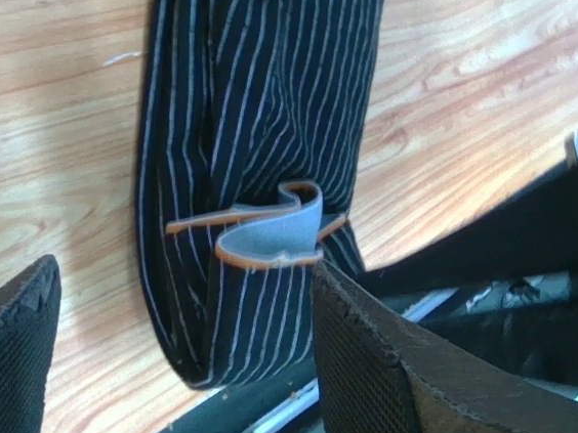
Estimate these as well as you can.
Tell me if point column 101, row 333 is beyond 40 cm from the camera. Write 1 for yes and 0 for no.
0
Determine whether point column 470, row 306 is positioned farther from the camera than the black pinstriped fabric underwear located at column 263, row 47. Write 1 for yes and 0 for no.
0
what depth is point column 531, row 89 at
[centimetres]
36.0
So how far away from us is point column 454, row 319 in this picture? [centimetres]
17.6
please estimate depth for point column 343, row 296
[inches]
4.9
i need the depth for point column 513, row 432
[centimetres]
6.3
